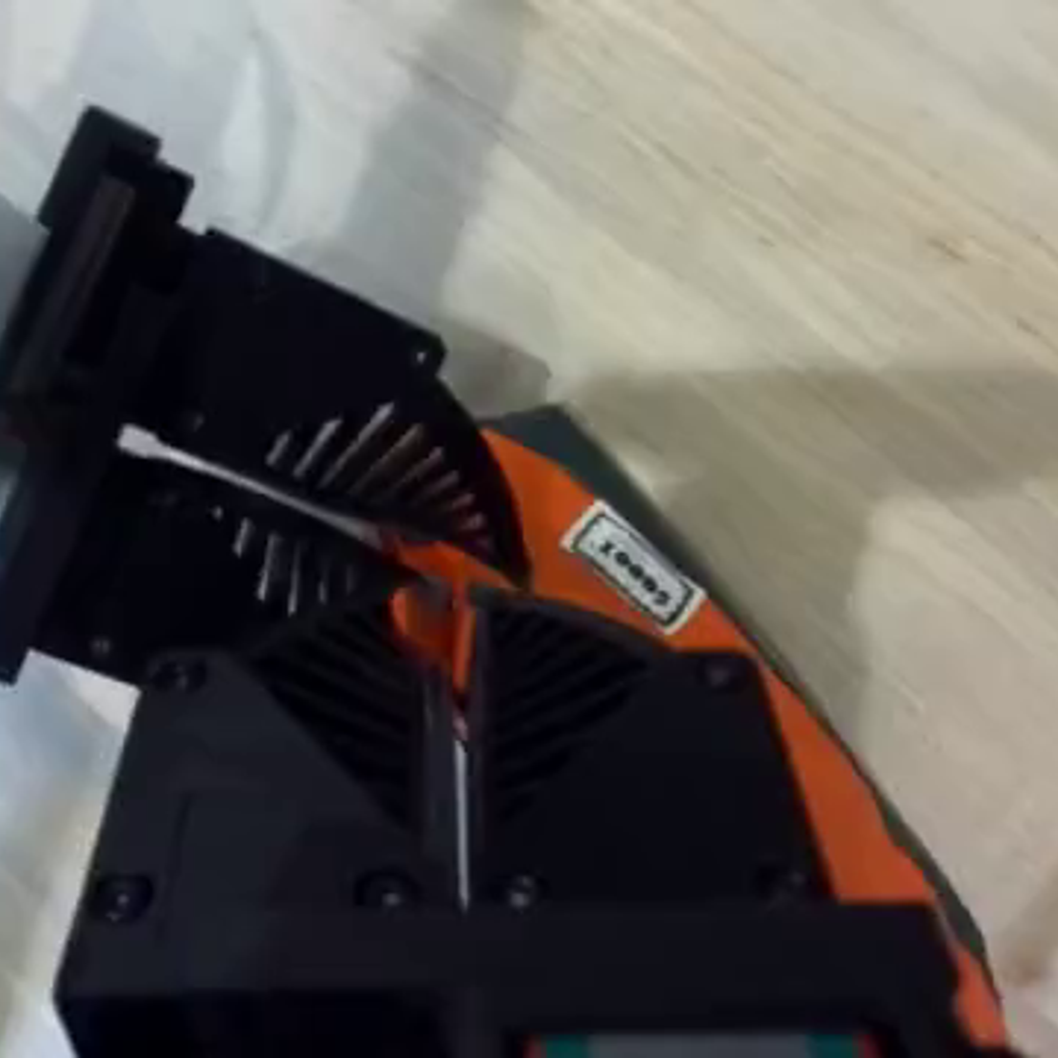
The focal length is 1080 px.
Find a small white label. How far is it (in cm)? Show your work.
Position in the image: (621, 556)
Endpoints: (580, 521), (690, 619)
Span in the image = √((690 − 580)² + (619 − 521)²) = 147 px
True span ≈ 3.6 cm
Depth = focal length × true span / span in the image = 1080 × 3.6 / 147 = 26.4 cm
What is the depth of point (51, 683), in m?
0.367
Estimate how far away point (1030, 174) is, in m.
0.299
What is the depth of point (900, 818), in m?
0.310
